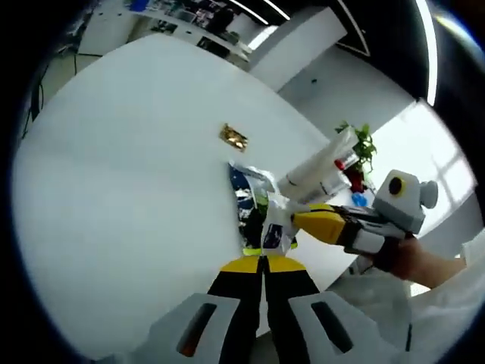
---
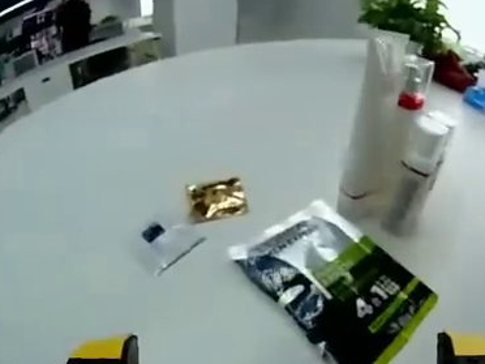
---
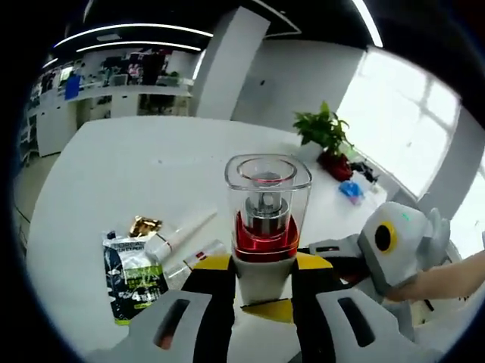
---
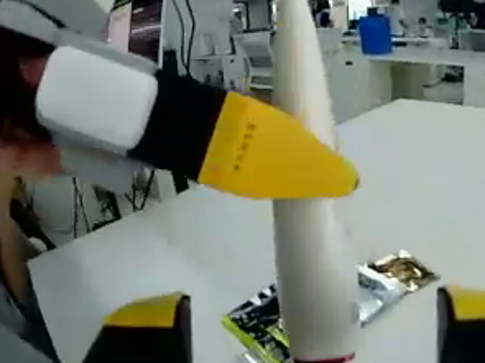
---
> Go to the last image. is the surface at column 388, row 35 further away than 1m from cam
yes
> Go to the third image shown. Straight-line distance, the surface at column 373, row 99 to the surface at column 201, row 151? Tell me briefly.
roughly 2.27m
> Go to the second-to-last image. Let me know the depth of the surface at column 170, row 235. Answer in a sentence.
The depth is 0.24m.
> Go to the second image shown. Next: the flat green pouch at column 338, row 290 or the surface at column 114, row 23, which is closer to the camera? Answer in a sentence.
The flat green pouch at column 338, row 290 is closer.
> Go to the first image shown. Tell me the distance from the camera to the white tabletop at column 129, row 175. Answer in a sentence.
The white tabletop at column 129, row 175 sits about 0.14m away.
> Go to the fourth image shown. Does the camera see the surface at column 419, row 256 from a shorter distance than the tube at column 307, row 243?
no
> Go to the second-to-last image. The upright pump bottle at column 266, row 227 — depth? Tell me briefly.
0.08m or so.
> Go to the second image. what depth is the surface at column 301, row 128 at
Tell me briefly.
Around 0.43m.
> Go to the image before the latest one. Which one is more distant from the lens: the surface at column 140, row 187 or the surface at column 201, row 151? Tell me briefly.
the surface at column 201, row 151
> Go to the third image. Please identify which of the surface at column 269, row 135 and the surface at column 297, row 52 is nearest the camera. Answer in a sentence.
I'd say the surface at column 269, row 135.
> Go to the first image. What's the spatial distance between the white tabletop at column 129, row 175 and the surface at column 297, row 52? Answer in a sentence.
It comes to 2.93m.
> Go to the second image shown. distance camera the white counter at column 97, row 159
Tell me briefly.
0.40m, roughly.
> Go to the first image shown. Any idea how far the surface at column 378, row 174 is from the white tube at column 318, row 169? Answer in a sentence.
My estimate is 2.30m.
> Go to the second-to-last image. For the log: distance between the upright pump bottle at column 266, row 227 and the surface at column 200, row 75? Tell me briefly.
Straight line: 2.95m.
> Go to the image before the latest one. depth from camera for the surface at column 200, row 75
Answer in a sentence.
The depth is 2.11m.
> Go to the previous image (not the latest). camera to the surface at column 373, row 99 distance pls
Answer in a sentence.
Its depth is about 1.52m.
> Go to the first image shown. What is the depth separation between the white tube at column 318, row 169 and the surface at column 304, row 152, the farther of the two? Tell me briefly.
Roughly 0.33m farther from the camera.
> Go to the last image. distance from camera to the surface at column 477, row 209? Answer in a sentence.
It's roughly 0.42m from the lens.
